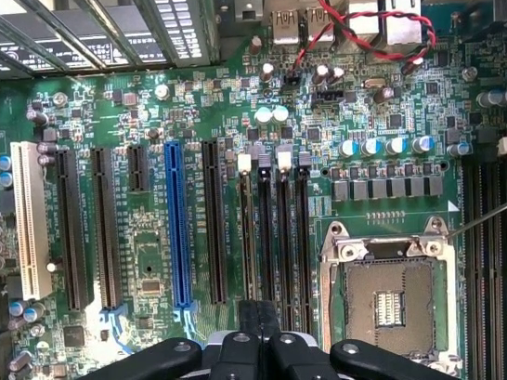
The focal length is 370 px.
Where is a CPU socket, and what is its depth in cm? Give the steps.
Position in the image: (391, 298)
Edges: (320, 301), (456, 295)
Apparent size = √((456 − 320)² + (301 − 295)²) = 136 px
True size ≈ 7.8 cm
Depth = focal length × true size ÷ apparent size = 370 × 7.8 ÷ 136 = 21.2 cm
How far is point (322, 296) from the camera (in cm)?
20.8
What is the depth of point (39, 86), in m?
0.21
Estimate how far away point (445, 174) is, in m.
0.20
